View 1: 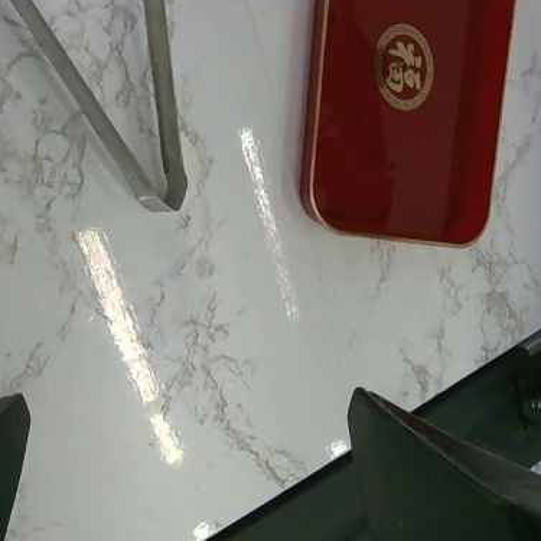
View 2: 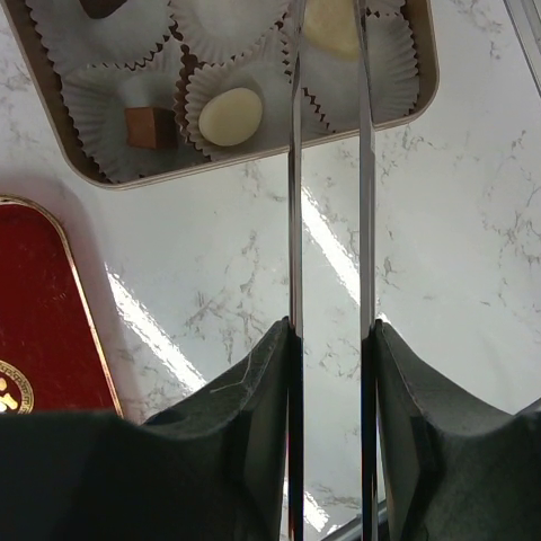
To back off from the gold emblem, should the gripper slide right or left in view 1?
Left.

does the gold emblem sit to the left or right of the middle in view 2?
Left.

